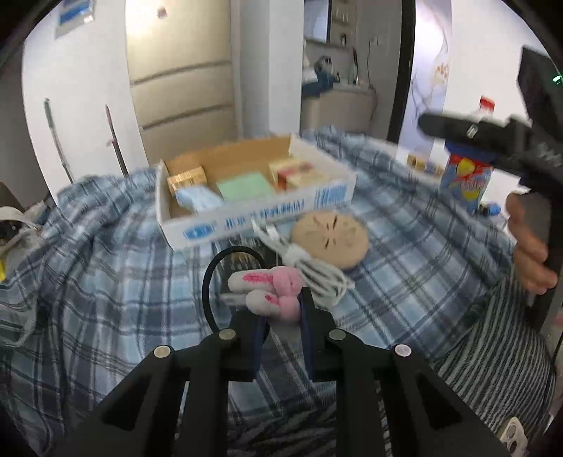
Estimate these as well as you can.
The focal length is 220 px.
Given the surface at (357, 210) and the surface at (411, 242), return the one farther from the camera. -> the surface at (357, 210)
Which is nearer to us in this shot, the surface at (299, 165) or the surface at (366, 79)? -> the surface at (299, 165)
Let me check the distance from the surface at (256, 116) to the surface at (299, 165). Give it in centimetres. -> 129.2 centimeters
